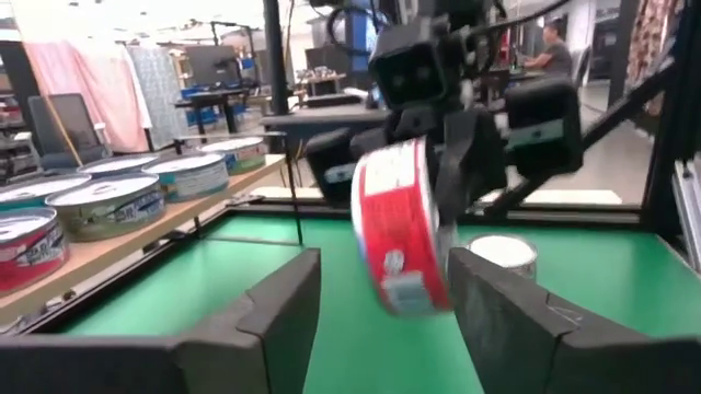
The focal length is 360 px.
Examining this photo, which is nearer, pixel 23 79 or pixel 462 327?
pixel 462 327

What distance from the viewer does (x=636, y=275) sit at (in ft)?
1.353

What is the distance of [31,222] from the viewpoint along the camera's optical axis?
24.1 cm

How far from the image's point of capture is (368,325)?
1.239ft

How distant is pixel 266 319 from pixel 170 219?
30.0 cm

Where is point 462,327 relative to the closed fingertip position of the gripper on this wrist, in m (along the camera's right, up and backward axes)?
(0.019, -0.015, 0.016)

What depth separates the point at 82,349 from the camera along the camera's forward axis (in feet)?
0.114

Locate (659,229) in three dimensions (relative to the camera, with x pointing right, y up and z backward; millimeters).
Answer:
(428, -41, -490)

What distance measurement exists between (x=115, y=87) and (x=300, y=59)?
248.8 cm

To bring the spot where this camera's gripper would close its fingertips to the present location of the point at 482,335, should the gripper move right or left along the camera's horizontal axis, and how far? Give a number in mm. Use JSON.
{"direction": "right", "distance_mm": 20}

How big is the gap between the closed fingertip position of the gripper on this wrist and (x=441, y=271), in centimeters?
4.0

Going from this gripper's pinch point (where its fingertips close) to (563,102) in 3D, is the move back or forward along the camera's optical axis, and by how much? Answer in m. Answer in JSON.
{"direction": "forward", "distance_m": 0.096}

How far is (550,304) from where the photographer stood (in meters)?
0.068

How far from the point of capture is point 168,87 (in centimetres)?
466.6

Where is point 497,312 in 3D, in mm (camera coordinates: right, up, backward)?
(31, -24, -76)

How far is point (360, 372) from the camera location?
1.045 ft

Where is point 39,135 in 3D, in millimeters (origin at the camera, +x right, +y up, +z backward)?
(-2829, 588, -3164)

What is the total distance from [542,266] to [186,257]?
1.708ft

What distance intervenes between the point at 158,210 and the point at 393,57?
0.793ft

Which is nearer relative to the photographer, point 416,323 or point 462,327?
point 462,327

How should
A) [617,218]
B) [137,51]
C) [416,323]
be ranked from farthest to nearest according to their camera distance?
[137,51] > [617,218] > [416,323]

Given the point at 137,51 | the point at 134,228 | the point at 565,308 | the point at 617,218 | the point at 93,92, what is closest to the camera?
the point at 565,308

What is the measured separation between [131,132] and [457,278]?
5436mm

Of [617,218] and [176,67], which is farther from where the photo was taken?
[176,67]

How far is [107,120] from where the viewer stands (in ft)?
14.112

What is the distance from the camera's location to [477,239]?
47.0cm

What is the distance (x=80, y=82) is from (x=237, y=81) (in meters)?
1.832
